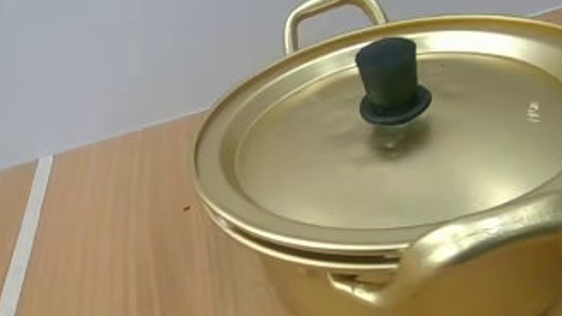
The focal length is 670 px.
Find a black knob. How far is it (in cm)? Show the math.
Position in the image: (389, 81)
Edge pixels: (387, 37), (398, 124)
Size in the image = √((398 - 387)² + (124 - 37)²) = 88 px
Physical size ≈ 3.3 cm
Distance from the camera = focal length · physical size / size in the image = 670 · 3.3 / 88 = 25.1 cm
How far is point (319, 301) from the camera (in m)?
0.243
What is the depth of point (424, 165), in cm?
23.2
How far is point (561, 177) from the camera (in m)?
0.205
